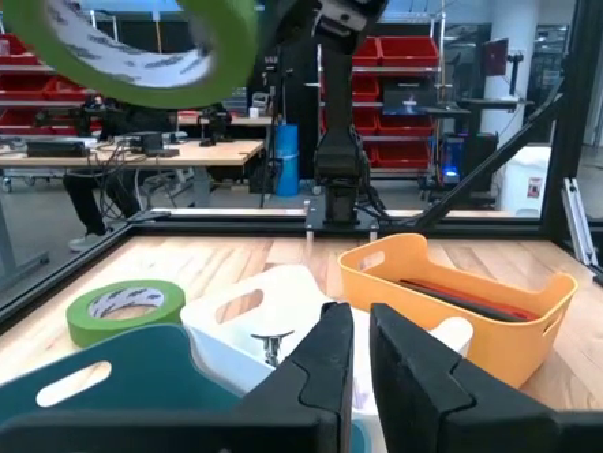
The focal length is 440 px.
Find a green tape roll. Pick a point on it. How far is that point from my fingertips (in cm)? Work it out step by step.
Where the fingertips would meet: at (364, 327), depth: about 11.0 cm
Green tape roll: at (172, 81), depth: about 24.9 cm
Ahead = object depth - fingertip depth = 24.9 - 11.0 = 13.9 cm
Right of the fingertips: about -9.5 cm
Down from the fingertips: about -11.5 cm
Distance = sqrt(ahead^2 + right^2 + down^2) = sqrt(13.9^2 + (-9.5)^2 + (-11.5)^2) = 20.4 cm
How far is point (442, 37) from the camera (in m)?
3.754
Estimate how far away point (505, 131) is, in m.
3.651
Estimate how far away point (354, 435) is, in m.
0.230
